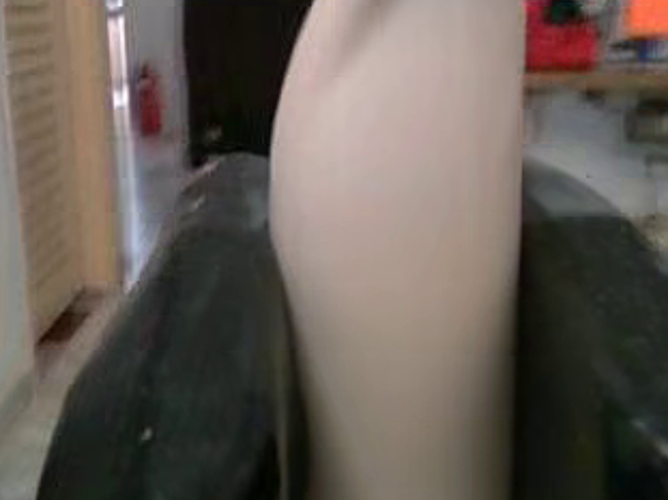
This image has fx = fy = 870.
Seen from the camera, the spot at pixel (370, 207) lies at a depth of 7 cm.
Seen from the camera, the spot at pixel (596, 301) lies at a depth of 7 cm.
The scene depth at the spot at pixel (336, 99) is 7 cm.
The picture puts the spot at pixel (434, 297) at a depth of 7 cm.
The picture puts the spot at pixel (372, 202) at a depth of 7 cm.
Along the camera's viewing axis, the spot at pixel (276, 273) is 7 cm out.
